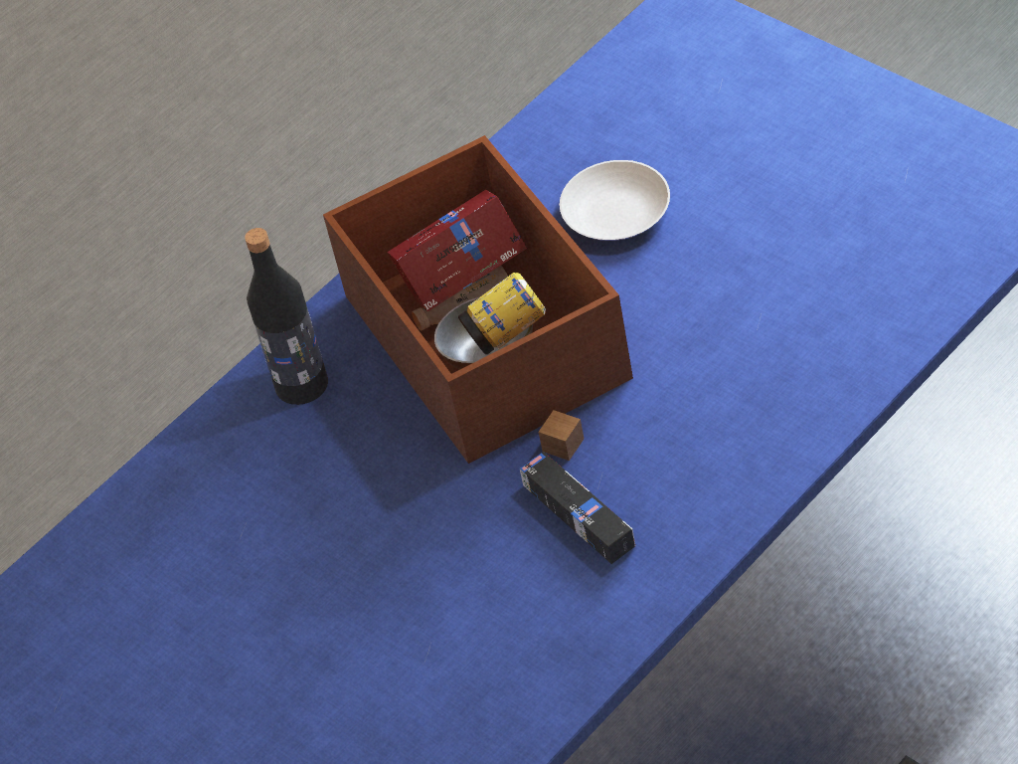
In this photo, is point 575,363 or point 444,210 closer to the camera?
point 575,363

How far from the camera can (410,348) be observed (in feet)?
12.00

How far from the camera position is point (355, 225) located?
380.4 centimetres

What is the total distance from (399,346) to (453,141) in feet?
4.38

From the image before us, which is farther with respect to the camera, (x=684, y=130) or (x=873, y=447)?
(x=873, y=447)

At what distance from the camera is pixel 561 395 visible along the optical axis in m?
3.67

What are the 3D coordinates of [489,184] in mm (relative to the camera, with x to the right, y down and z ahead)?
(-28, -284, 3885)

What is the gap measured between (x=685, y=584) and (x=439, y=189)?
72.4 cm

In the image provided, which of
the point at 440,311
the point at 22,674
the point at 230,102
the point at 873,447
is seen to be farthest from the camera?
the point at 230,102

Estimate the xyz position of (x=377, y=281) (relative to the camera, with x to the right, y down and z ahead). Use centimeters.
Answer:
(-17.9, -13.7, 367.4)

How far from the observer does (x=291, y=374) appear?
3.73m

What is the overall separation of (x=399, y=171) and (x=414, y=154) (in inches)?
1.91

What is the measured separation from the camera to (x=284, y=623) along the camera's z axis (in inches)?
138.95

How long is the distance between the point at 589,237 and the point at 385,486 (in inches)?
19.52

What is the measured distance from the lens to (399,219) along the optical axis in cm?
384.0

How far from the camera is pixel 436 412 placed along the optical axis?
369.4cm

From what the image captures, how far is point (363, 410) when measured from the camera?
12.311ft
